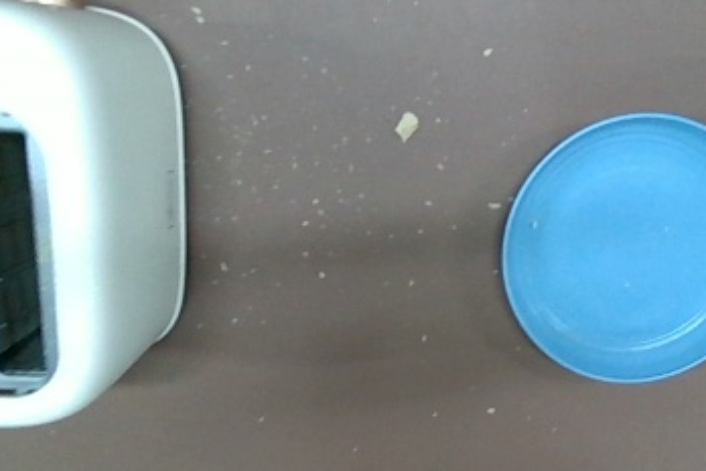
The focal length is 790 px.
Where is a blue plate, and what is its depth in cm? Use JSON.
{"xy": [640, 228], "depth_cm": 57.8}
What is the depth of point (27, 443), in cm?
59.1
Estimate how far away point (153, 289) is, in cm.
49.0
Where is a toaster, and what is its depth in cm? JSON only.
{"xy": [45, 96], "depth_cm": 37.7}
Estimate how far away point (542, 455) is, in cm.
62.7
